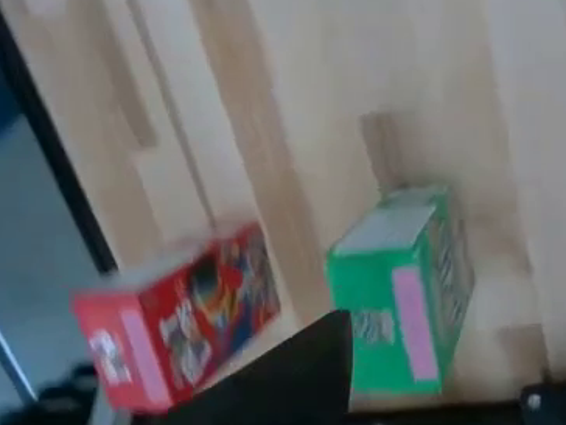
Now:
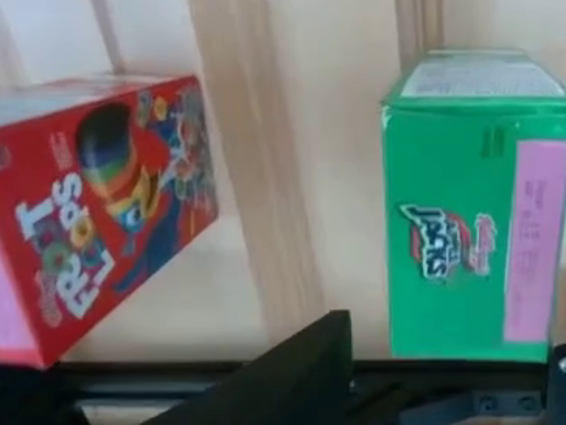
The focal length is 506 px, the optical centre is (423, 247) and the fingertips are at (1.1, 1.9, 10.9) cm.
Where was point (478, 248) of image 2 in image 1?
[386, 328]
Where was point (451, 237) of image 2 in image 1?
[370, 323]
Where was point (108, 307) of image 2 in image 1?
[208, 375]
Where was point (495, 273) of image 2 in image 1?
[397, 342]
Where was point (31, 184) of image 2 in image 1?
[166, 309]
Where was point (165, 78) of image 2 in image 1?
[238, 228]
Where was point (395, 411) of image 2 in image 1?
out of view
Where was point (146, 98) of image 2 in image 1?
[226, 247]
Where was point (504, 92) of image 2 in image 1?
[382, 244]
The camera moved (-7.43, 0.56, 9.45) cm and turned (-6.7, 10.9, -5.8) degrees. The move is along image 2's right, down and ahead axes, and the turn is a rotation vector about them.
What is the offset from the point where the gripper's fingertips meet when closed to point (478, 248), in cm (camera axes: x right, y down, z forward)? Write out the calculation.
In image 1: (386, 328)
Lens distortion: small
With the camera's turn undone = (386, 328) rotated by (6.7, -10.9, 5.8) degrees = (282, 261)
Disparity in x = 282 - 478 = -196 px
Pixels from centre = 282 - 423 = -141 px
Depth = (focal length · move right - pixels from centre · move ahead) / disparity = (506 · (-7.43) - (-141) · 9.45) / (-196) = (-3759.58 - (-1332.45)) / (-196) = -2427.13 / (-196) = 12.4 cm
Right of the camera = (x - centre x) · depth / focal length = (478 - 423) · 12.4 / 506 = 1.3 cm
Down from the camera = (y - centre y) · depth / focal length = (248 - 247) · 12.4 / 506 = 0.0 cm
From the fingertips = (right, down, depth) - fingertips = (1.3, 0.0, 12.4) - (1.1, 1.9, 10.9) = (0.2, -1.9, 1.5) cm
If I closed now, would that point be between the fingertips? no
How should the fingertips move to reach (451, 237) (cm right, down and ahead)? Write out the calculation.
In image 1: (370, 323)
Lens distortion: small
With the camera's turn undone = (370, 323) rotated by (6.7, -10.9, 5.8) degrees = (266, 254)
Disparity in x = 266 - 451 = -185 px
Pixels from centre = 266 - 423 = -157 px
Depth = (focal length · move right - pixels from centre · move ahead) / disparity = (506 · (-7.43) - (-157) · 9.45) / (-185) = (-3759.58 - (-1483.65)) / (-185) = -2275.93 / (-185) = 12.3 cm
Right of the camera = (x - centre x) · depth / focal length = (451 - 423) · 12.3 / 506 = 0.7 cm
Down from the camera = (y - centre y) · depth / focal length = (237 - 247) · 12.3 / 506 = -0.2 cm
From the fingertips = (right, down, depth) - fingertips = (0.7, -0.2, 12.3) - (1.1, 1.9, 10.9) = (-0.4, -2.1, 1.4) cm
If I closed now, would that point be between the fingertips? no
